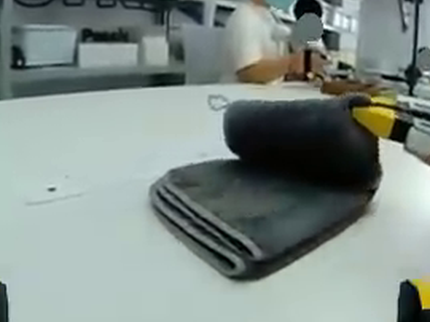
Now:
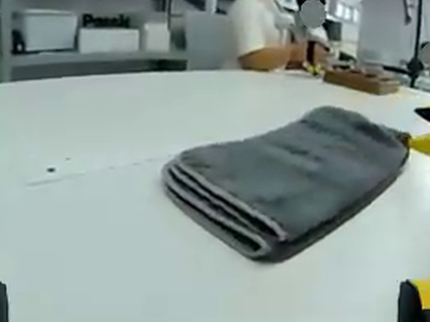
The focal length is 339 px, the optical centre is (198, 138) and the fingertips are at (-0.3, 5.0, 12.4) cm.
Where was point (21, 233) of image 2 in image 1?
[17, 251]
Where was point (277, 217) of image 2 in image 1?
[255, 237]
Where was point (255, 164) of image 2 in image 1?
[240, 183]
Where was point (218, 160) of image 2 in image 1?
[205, 178]
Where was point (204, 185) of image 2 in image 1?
[188, 205]
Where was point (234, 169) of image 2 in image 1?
[219, 188]
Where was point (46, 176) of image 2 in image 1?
[42, 195]
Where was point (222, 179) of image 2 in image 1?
[206, 198]
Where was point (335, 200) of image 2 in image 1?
[314, 219]
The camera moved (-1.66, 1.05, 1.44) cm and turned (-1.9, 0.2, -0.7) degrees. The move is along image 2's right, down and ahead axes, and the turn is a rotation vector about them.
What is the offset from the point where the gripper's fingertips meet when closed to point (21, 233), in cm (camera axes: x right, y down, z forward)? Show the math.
In image 1: (17, 251)
Lens distortion: too large to triangulate
Depth by eye ≈ 23.3 cm
Right of the camera ≈ -14.0 cm
Down from the camera ≈ 7.5 cm
From the fingertips = (right, down, depth) - fingertips = (-14.0, 7.5, 23.3) - (-0.3, 5.0, 12.4) = (-13.7, 2.5, 10.9) cm
If I closed now, would that point be between the fingertips? no
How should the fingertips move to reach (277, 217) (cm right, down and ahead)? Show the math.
In image 1: (255, 237)
Lens distortion: small
With the camera's turn undone = (255, 237) rotated by (1.9, -0.2, 0.7) degrees = (252, 226)
Disparity in x = 252 - 277 = -25 px
Pixels from centre = 252 - 198 = 54 px
Depth = (focal length · move right - pixels from centre · move ahead) / disparity = (339 · (-1.66) - 54 · 1.44) / (-25) = (-562.74 - 77.76) / (-25) = -640.5 / (-25) = 25.6 cm
Right of the camera ≈ 6.2 cm
Down from the camera ≈ 6.2 cm
From the fingertips = (right, down, depth) - fingertips = (6.2, 6.2, 25.6) - (-0.3, 5.0, 12.4) = (6.5, 1.2, 13.2) cm
If I closed now, would that point be between the fingertips? no
